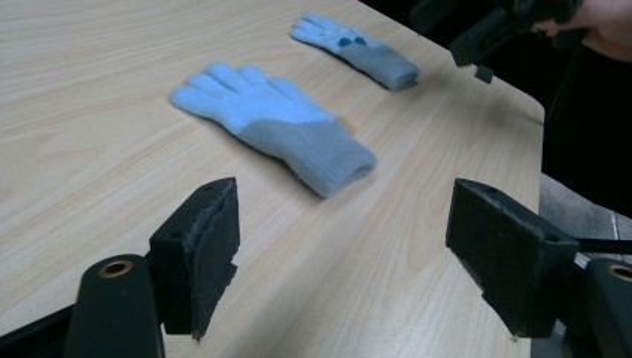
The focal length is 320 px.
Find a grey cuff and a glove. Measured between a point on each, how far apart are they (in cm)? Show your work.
Grey cuff: pixel (330, 160), depth ≈ 18.2 cm
Glove: pixel (260, 106), depth ≈ 20.9 cm
Difference across the image ≈ 5.7 cm
Depth difference = 20.9 − 18.2 = 2.7 cm
Distance = √(difference across the image² + depth difference²) = √(5.7² + 2.7²) = 6.3 cm
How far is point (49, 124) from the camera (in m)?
0.167
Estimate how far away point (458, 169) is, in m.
0.249
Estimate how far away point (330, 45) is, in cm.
31.1
